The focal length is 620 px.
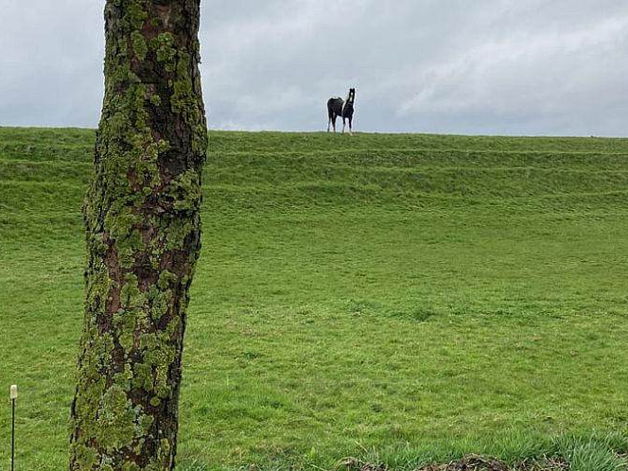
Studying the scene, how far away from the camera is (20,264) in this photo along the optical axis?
593 inches

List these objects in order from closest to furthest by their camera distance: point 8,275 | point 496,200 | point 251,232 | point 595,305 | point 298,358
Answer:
point 298,358 → point 595,305 → point 8,275 → point 251,232 → point 496,200

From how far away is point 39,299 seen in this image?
11.9m

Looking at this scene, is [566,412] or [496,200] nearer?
[566,412]

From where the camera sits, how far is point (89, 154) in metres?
25.2

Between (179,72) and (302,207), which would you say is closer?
(179,72)

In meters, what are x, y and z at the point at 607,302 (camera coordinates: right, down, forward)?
(5.60, 1.27, 11.86)

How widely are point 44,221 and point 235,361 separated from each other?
13308 millimetres

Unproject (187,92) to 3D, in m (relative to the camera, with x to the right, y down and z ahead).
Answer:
(-0.49, -0.55, 2.38)

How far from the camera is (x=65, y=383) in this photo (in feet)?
23.6

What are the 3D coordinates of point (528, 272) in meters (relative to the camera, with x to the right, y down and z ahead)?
(5.18, 0.90, 15.01)

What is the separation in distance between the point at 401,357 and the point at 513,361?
1.46m

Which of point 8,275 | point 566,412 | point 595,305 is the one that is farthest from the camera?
point 8,275

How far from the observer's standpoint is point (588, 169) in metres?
28.7

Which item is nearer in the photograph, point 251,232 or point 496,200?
point 251,232

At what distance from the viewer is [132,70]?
7.56 ft

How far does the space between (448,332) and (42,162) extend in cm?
1936

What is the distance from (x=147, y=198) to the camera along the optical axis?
7.58 feet

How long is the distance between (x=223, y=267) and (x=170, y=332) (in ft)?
42.4

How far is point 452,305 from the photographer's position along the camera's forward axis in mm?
11411

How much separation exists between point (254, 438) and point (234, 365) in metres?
2.41

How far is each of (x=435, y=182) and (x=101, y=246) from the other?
24631mm

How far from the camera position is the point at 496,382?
7.31m
